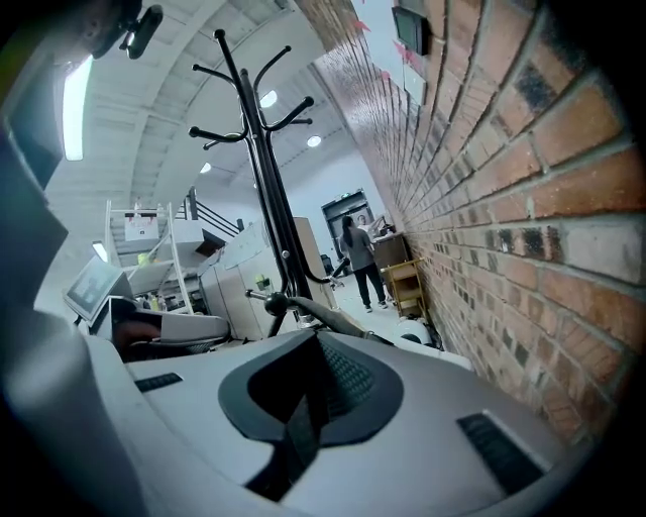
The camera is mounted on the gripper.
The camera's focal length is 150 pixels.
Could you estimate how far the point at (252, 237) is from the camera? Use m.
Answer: About 1.898 metres.
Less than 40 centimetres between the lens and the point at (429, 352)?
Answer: yes
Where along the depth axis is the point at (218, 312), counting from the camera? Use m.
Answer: I'd say 2.701 metres.
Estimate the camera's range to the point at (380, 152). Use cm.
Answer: 125.4 centimetres.
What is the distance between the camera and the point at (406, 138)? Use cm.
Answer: I'd estimate 50.6 centimetres.
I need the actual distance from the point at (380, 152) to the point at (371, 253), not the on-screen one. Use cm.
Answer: Around 134.8 centimetres, point to point.
